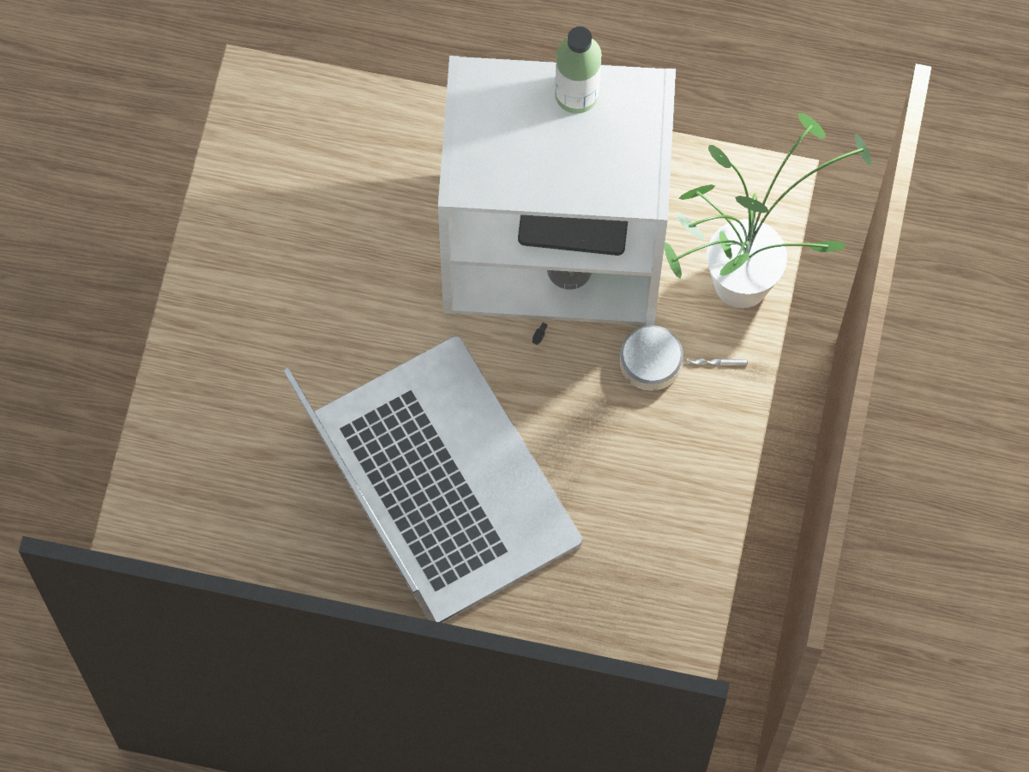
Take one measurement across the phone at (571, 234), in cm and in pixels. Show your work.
Actual size ≈ 14.0 cm
Endpoints: (519, 232), (625, 238)
Size in the image = √((625 - 519)² + (238 - 232)²) = 106 px
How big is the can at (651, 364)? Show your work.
Actual size ≈ 9.0 cm
Endpoints: (651, 325), (651, 390)
Size in the image = 390 - 325 = 65 px
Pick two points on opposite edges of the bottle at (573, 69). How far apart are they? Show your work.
Actual size ≈ 5.4 cm
Endpoints: (555, 69), (599, 70)
Size in the image = √((599 - 555)² + (70 - 69)²) = 44 px
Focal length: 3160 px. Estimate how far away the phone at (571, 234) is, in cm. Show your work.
Distance from the camera = focal length × actual size / size in the image = 3160 × 14.0 / 106 = 417.4 cm
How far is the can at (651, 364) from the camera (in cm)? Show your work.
Distance from the camera = focal length × actual size / size in the image = 3160 × 9.0 / 65 = 437.5 cm
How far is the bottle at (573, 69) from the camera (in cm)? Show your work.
Distance from the camera = focal length × actual size / size in the image = 3160 × 5.4 / 44 = 387.8 cm
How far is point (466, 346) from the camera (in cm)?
430.8
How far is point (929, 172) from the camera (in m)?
5.151
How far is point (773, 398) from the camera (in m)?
5.020
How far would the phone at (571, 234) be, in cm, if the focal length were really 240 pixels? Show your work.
Distance from the camera = focal length × actual size / size in the image = 240 × 14.0 / 106 = 31.7 cm
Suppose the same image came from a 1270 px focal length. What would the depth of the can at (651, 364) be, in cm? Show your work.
Distance from the camera = focal length × actual size / size in the image = 1270 × 9.0 / 65 = 175.8 cm
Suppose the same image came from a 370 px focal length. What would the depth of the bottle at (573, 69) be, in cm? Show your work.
Distance from the camera = focal length × actual size / size in the image = 370 × 5.4 / 44 = 45.4 cm
